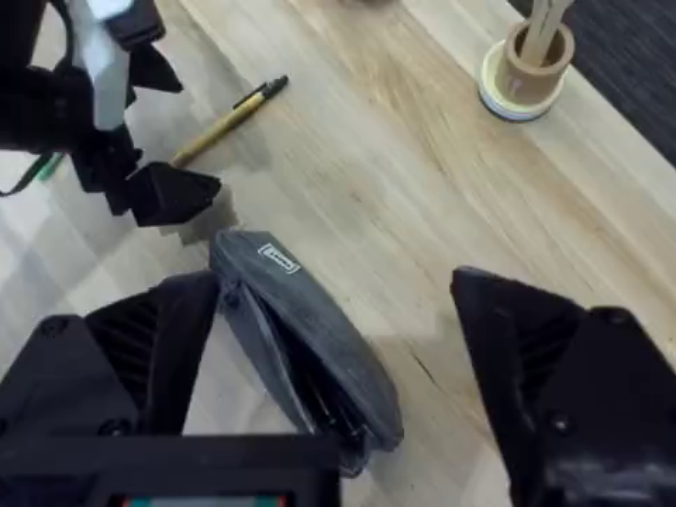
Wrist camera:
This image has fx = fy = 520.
Q: what depth is point 504,62 at
Reply in plain English.
A: The camera is 18.4 in from point 504,62.
Q: Is point 351,127 less than 10 in away from where the picture was taken?
A: no
Q: So how far away from us is point 144,27 in this picture? Reply in plain English.
A: It's about 10.8 in away.
Q: Which has the larger distance to the camera, point 628,209 or point 585,58? Reply in plain English.
A: point 585,58
Q: I'd like the distance from the camera to point 161,276. Reply in plain English.
A: The camera is 19.7 in from point 161,276.
Q: What depth does the camera see point 130,114 at? Reply in plain English.
A: Roughly 21.0 in.
